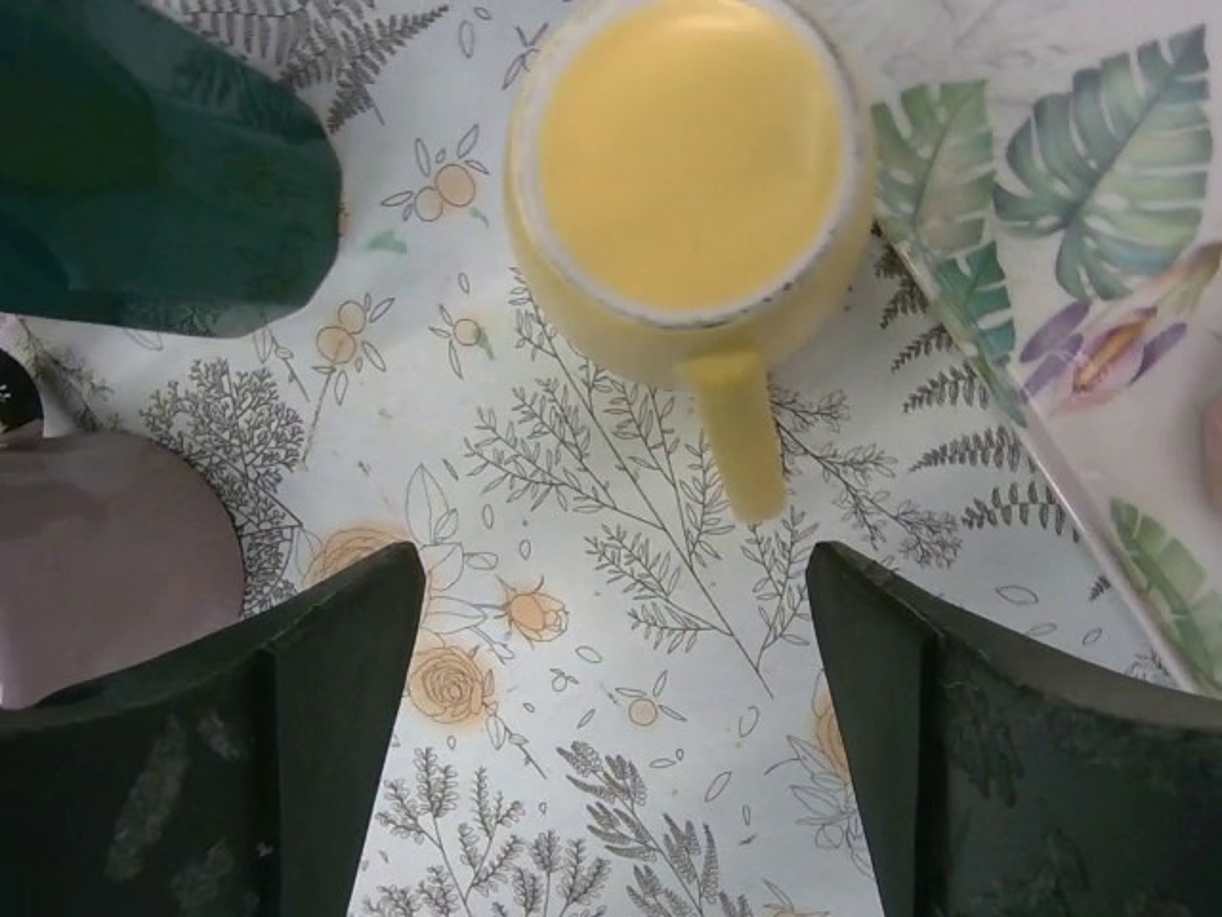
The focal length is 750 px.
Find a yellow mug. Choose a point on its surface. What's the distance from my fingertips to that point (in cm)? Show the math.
Where the fingertips would meet: at (609, 564), depth ~ 14.9 cm
Yellow mug: at (608, 75), depth ~ 11.5 cm
Forward = object depth - fingertip depth = 11.5 - 14.9 = -3.4 cm
Right of the fingertips ~ 0.0 cm
Down from the fingertips ~ -8.0 cm
Straight-line distance = sqrt(forward**2 + right**2 + down**2) = sqrt((-3.4)**2 + 0.0**2 + (-8.0)**2) = 8.7 cm
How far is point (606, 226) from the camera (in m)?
0.119
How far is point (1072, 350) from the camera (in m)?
0.208
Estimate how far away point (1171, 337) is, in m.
0.205
